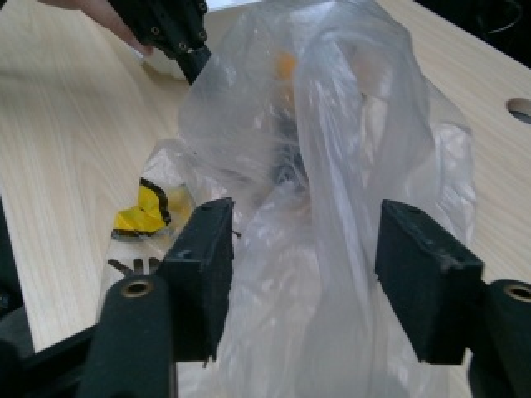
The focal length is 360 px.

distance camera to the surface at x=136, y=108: 363 mm
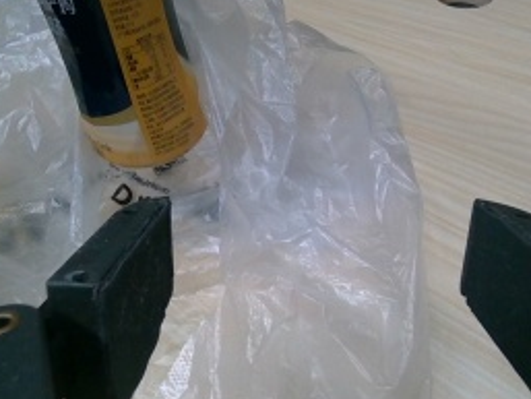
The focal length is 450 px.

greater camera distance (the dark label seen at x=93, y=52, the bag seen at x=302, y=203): The bag
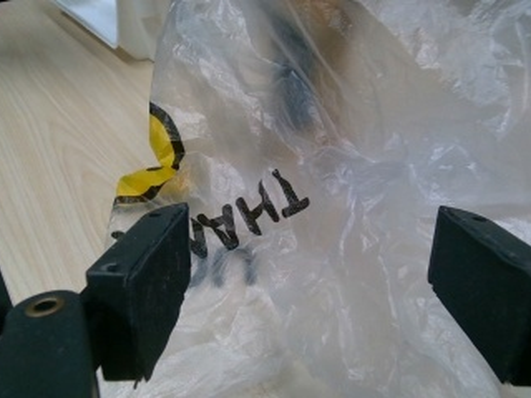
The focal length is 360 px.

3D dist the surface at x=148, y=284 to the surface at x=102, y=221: 181 mm
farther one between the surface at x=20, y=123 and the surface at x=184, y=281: The surface at x=20, y=123
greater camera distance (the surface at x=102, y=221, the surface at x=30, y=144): The surface at x=30, y=144
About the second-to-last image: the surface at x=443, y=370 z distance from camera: 184 mm
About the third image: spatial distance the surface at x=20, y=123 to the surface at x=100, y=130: 74 mm
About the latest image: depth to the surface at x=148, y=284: 73 mm
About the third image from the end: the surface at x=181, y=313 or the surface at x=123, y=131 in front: The surface at x=181, y=313
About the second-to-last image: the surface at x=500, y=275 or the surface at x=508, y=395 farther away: The surface at x=508, y=395
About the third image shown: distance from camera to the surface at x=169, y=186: 220 mm
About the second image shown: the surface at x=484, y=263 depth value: 93 mm
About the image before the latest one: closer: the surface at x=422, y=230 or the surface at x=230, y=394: The surface at x=230, y=394
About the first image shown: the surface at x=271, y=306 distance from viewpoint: 235 mm
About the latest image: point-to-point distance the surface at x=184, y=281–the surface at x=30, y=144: 262 mm
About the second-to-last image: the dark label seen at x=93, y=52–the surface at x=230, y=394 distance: 147 mm
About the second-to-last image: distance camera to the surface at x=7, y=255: 232 mm
